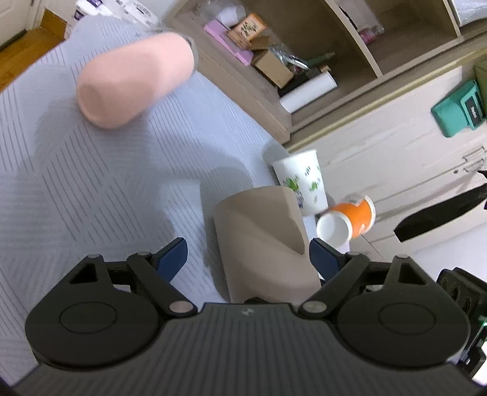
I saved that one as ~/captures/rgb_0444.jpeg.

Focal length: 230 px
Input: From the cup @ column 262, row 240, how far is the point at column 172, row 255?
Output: Roughly 2.4 in.
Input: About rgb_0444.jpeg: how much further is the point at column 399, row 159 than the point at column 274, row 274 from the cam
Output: Roughly 17.3 in.
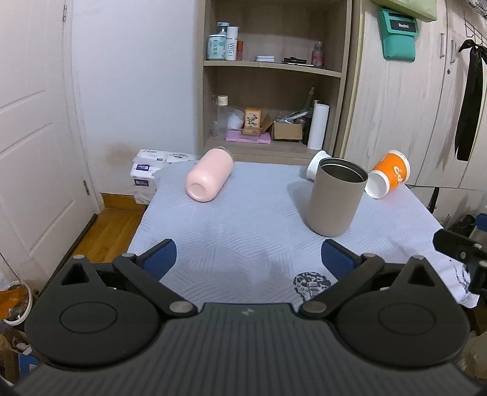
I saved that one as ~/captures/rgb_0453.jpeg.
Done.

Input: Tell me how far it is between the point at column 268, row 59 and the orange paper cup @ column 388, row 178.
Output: Roughly 23.2 in.
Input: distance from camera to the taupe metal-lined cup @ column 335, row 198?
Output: Roughly 11.3 in.
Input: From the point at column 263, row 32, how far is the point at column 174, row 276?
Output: Roughly 37.6 in.
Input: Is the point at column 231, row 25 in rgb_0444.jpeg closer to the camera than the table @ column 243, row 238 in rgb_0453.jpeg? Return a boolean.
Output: False
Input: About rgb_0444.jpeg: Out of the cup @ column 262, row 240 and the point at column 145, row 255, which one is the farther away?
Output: The cup @ column 262, row 240.
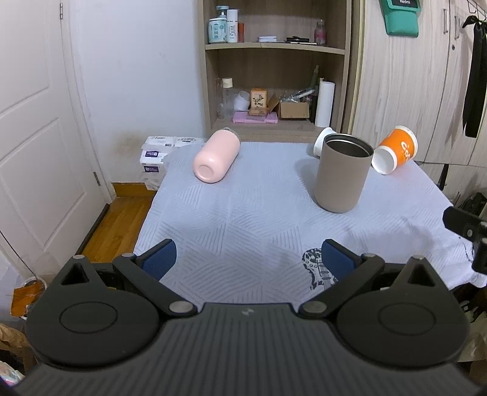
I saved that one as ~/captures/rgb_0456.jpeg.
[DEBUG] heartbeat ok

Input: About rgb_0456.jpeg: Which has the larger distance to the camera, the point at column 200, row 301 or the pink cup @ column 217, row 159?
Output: The pink cup @ column 217, row 159.
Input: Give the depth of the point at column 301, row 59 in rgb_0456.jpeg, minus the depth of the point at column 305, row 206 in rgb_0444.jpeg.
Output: 22.3 in.
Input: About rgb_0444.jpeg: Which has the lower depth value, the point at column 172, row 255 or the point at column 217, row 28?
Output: The point at column 172, row 255.
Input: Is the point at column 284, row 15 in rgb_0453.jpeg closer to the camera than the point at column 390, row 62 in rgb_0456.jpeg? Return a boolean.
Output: False
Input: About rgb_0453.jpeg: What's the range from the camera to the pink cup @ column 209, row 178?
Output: Roughly 14.1 in.
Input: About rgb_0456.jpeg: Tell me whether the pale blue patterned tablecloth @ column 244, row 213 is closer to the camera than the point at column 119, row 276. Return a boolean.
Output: False
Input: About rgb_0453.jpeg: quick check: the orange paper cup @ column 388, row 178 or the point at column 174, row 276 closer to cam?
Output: The point at column 174, row 276.
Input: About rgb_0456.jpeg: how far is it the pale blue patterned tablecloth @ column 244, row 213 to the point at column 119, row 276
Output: Roughly 10.0 in.
